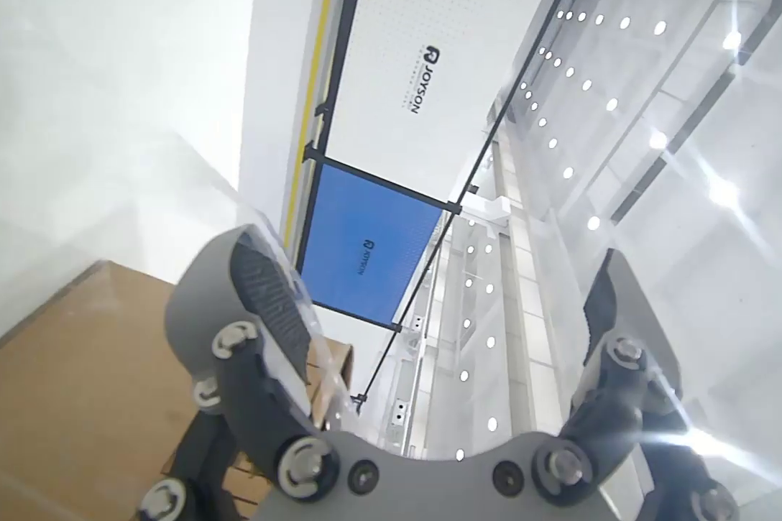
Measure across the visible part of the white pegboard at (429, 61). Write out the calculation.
Real size ≈ 93.8 cm
Endpoints: (352, 30), (499, 89)
Size in pixels = √((499 - 352)² + (89 - 30)²) = 158 px
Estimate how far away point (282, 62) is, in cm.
163.2
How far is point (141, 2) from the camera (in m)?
0.165
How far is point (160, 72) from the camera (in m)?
0.195
